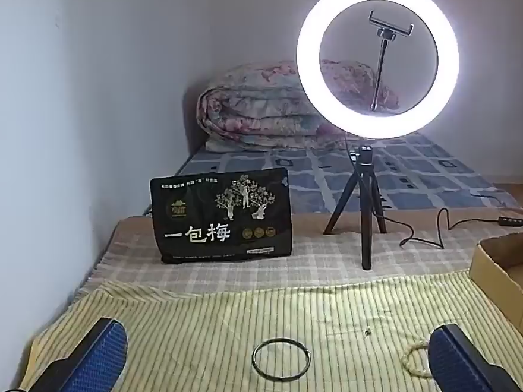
How far does the black bag @ (214,216) sit from the tripod @ (363,170)? Answer in centimeters. Format: JSON
=> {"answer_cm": 26.3}
I'm curious how wide the black bag is. Answer in centimeters. Format: JSON
=> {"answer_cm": 14.8}
longest dimension the black bag
Answer in centimeters. Format: JSON
=> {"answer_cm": 23.5}
Camera distance of the tripod @ (363,170)? Answer in centimeters. Format: JSON
=> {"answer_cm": 60.7}
